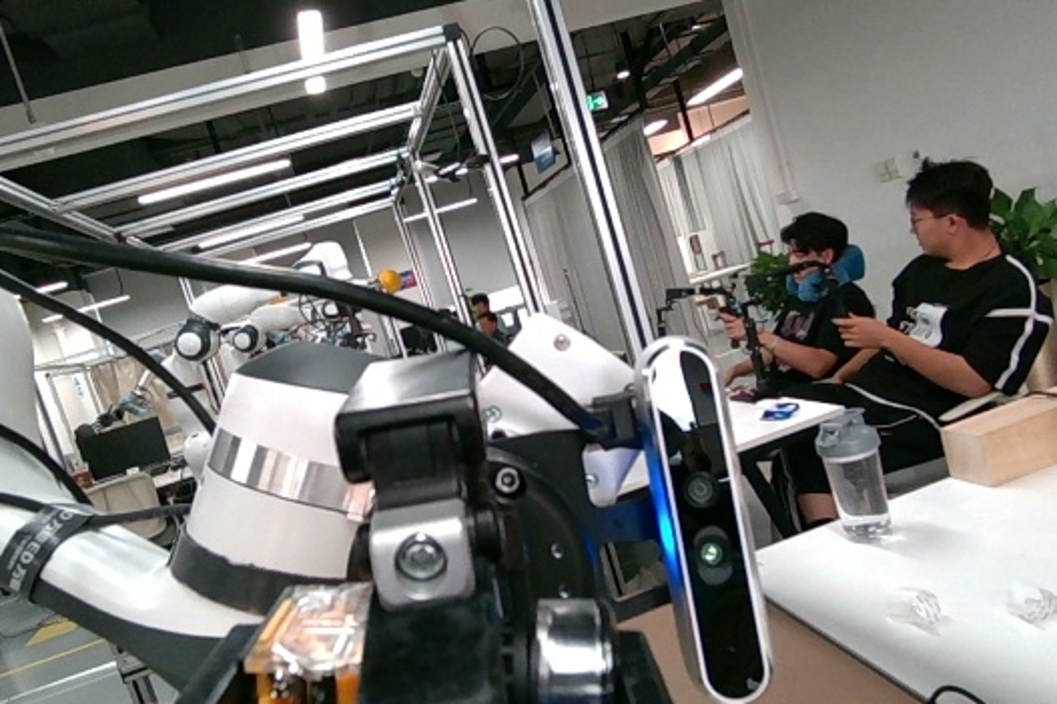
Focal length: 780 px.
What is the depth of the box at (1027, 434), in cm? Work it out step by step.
Actual span ≈ 12.3 cm
Endpoints: (1015, 400), (1040, 468)
Span in the image = √((1040 − 1015)² + (468 − 400)²) = 72 px
Depth = focal length × actual span ÷ span in the image = 780 × 12.3 ÷ 72 = 133.2 cm
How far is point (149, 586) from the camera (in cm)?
32.6
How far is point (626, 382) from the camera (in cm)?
31.4
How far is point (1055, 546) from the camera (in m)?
1.040
